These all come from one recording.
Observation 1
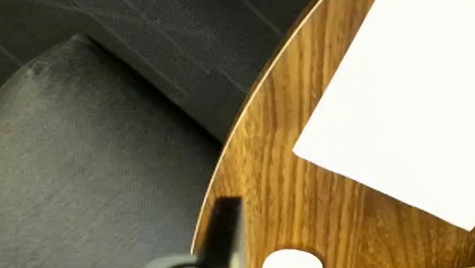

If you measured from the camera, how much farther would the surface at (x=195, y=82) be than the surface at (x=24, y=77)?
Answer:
The surface at (x=195, y=82) is farther by 326 millimeters.
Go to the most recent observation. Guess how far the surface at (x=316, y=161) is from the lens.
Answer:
Roughly 341 millimeters from the viewpoint.
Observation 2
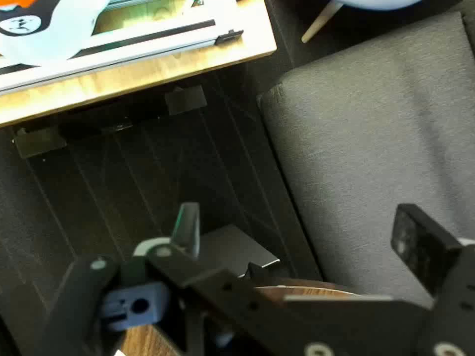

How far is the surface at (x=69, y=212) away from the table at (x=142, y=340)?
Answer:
Around 1118 millimeters.
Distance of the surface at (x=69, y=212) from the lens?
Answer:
About 1303 millimeters.
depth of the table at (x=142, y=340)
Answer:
317 millimeters from the camera.
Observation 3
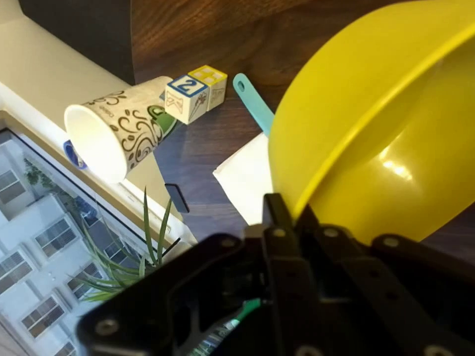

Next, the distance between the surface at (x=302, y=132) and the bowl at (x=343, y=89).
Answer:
They're about 23 millimeters apart.
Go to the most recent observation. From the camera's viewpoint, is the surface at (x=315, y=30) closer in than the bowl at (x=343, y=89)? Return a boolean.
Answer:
false
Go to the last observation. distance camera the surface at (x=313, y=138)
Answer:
It's roughly 136 millimeters from the lens.
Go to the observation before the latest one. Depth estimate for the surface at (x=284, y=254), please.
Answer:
Depth: 1520 millimeters.
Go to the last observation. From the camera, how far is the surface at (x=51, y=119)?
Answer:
Estimated at 1074 millimeters.
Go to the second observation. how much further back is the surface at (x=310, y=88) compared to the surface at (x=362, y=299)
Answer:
The gap is 747 millimeters.
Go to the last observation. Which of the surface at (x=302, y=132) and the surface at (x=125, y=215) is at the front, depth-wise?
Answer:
The surface at (x=302, y=132) is closest.
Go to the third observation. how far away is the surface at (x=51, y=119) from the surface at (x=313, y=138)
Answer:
It comes to 1122 millimeters.
